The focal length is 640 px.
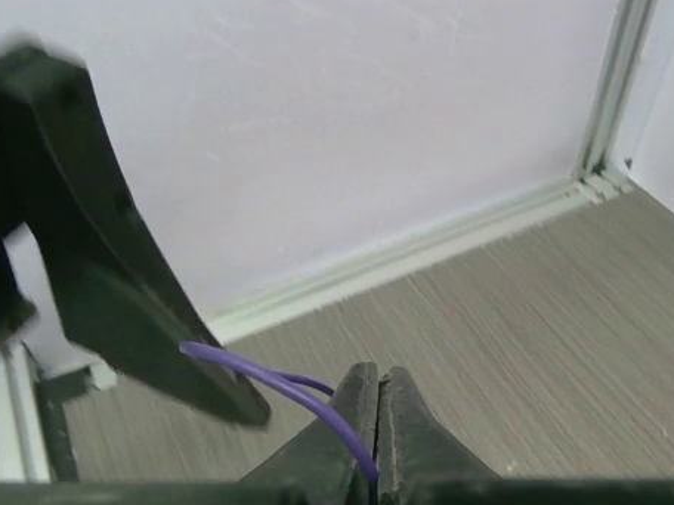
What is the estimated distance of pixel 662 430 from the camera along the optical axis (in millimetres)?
539

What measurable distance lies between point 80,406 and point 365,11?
1.468 feet

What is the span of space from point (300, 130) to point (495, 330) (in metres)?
0.28

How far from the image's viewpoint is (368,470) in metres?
0.08

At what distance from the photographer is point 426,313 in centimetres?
65.8

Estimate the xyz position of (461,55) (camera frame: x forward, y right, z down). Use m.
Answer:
(0.668, 0.130, -0.203)

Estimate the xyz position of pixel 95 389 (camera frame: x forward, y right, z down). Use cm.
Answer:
(61.8, -22.8, 13.1)

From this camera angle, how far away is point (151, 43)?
0.53 meters

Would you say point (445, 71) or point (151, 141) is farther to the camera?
point (445, 71)

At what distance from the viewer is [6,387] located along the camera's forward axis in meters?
0.62

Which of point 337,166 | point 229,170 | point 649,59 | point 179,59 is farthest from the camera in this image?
point 649,59

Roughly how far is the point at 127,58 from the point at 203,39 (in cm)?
6.2

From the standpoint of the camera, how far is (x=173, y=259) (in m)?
0.67

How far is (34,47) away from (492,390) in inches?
19.77

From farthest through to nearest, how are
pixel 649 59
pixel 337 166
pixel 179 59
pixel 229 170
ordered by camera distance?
pixel 649 59 > pixel 337 166 > pixel 229 170 > pixel 179 59

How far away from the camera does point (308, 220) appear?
0.72 meters

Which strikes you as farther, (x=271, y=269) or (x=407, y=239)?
(x=407, y=239)

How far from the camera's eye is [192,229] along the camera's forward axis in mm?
660

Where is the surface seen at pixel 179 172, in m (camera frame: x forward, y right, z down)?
(0.612, -0.144, -0.073)

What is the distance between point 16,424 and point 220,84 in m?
0.36

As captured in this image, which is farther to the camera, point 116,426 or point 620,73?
point 620,73

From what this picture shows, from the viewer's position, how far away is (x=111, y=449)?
1.860 feet

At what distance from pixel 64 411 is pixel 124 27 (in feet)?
1.12
